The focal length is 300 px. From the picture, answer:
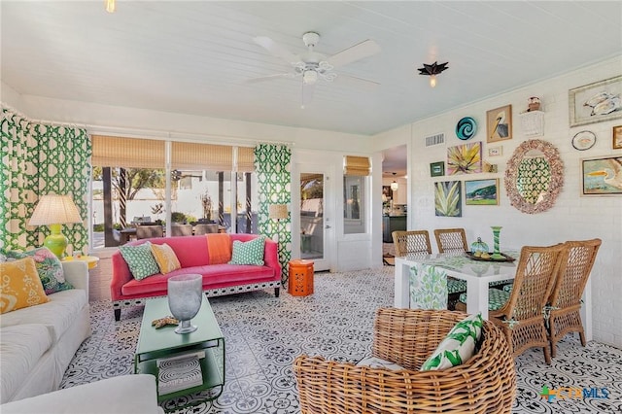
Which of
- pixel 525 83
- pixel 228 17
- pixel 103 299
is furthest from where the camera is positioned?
pixel 103 299

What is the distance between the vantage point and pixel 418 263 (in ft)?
9.34

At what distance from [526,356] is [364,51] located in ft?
9.47

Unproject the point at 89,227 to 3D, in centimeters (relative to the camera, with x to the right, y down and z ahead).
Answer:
(-308, 29, 420)

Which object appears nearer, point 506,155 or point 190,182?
point 506,155

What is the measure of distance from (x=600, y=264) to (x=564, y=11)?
2384 mm

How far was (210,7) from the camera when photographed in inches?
83.9

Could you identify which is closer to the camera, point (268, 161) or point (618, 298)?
point (618, 298)

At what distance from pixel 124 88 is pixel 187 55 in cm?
133

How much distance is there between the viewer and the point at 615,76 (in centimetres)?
287

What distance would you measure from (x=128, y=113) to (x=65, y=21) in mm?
2168

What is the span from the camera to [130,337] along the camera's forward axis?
2967 mm

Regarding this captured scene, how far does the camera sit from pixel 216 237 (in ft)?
14.6

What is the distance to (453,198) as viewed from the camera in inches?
174

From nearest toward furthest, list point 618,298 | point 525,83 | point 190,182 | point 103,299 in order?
1. point 618,298
2. point 525,83
3. point 103,299
4. point 190,182

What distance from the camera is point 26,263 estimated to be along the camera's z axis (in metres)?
2.40

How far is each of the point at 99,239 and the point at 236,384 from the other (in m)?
3.37

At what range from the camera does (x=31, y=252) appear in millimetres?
2699

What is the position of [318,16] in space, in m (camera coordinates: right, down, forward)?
(0.05, -1.41, 2.22)

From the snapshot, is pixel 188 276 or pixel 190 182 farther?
pixel 190 182

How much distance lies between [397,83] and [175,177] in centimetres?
353

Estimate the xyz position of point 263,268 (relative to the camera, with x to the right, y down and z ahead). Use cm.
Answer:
(-65, 85, 415)

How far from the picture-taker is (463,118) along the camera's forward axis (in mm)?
4297
